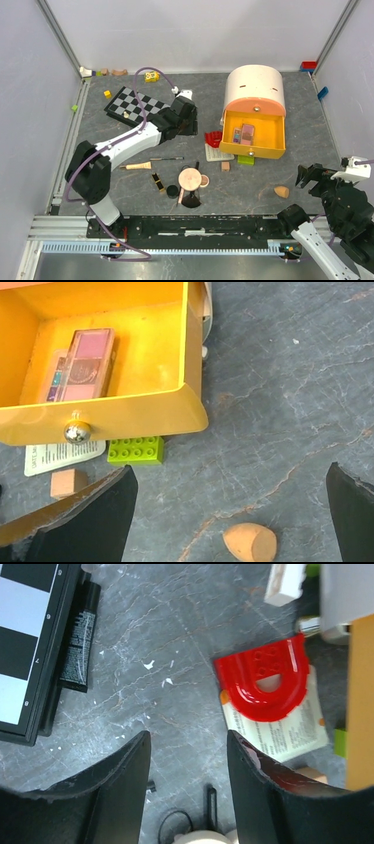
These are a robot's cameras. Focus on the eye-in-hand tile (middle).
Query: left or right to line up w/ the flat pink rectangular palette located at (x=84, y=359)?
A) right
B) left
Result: B) left
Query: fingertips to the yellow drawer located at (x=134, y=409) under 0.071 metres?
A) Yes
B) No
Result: B) No
